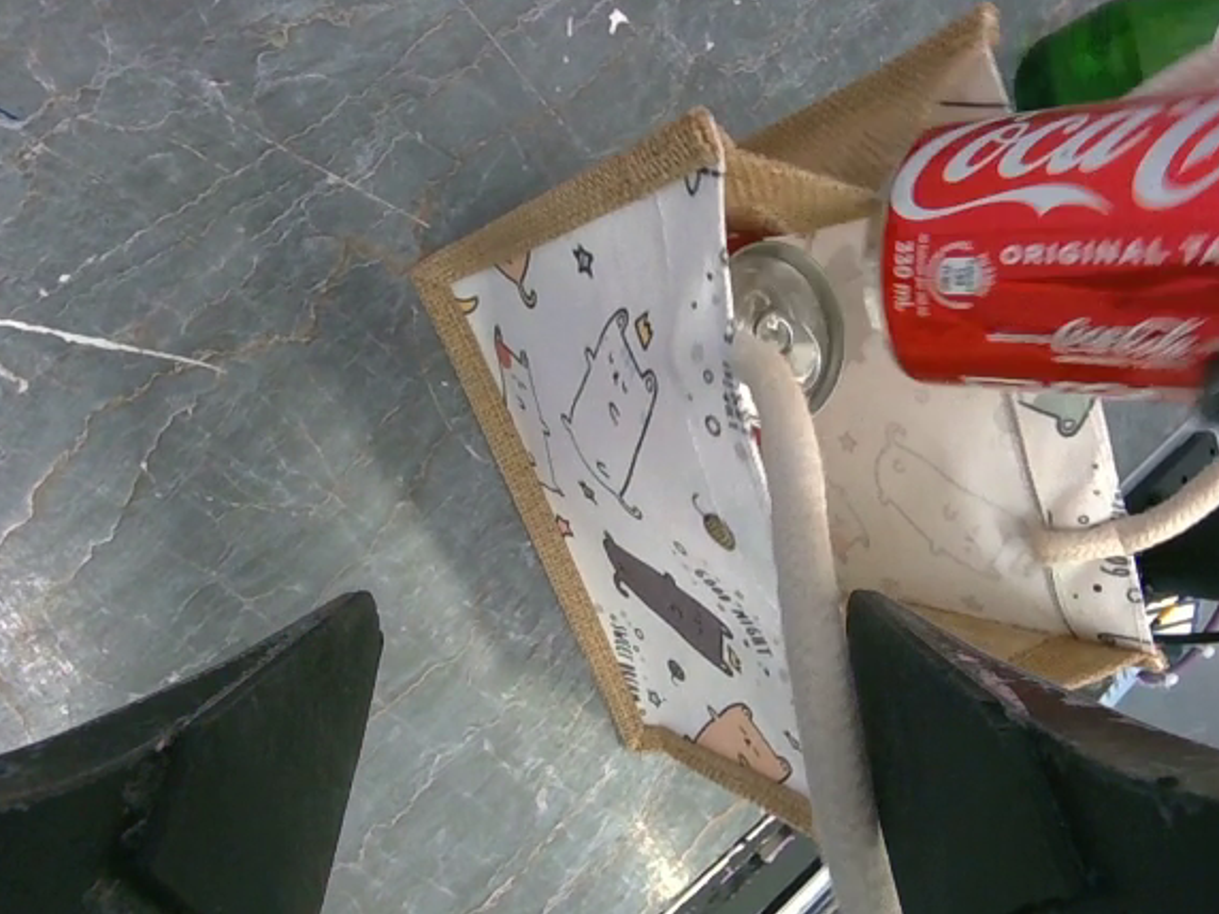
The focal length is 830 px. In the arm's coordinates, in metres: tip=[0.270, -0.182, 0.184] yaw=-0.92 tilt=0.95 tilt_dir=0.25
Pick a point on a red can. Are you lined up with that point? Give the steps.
Red can: at (1098, 250)
Going straight down, the gripper lands at: (382, 535)
Gap right in the image ≈ 0.096 m
Gap up in the image ≈ 0.067 m
Image right, in the arm's axes = (cos(yaw), sin(yaw)) = (cos(-0.92), sin(-0.92)) = (0.606, -0.796)
Image up, in the arm's axes = (-sin(yaw), cos(yaw)) = (0.796, 0.606)
Move = gap right · image right + gap up · image up = 0.096 · (0.606, -0.796) + 0.067 · (0.796, 0.606) = (0.112, -0.036) m
Target = tip + move = (0.270, -0.182) + (0.112, -0.036) = (0.382, -0.218) m
Distance to move = √(0.112² + (-0.036)²) = 0.118 m
Lined up (within 0.02 m)? 0.118 ≥ 0.02, so no
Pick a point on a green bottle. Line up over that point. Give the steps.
Green bottle: at (1098, 58)
Going straight down, the gripper lands at: (382, 535)
Gap right in the image ≈ 0.336 m
Gap up in the image ≈ 0.222 m
Image right, in the arm's axes = (cos(yaw), sin(yaw)) = (cos(-0.92), sin(-0.92)) = (0.606, -0.796)
Image up, in the arm's axes = (-sin(yaw), cos(yaw)) = (0.796, 0.606)
Move = gap right · image right + gap up · image up = 0.336 · (0.606, -0.796) + 0.222 · (0.796, 0.606) = (0.380, -0.133) m
Target = tip + move = (0.270, -0.182) + (0.380, -0.133) = (0.650, -0.315) m
Distance to move = √(0.380² + (-0.133)²) = 0.403 m
Lined up already (within 0.02 m)? 0.403 ≥ 0.02, so no
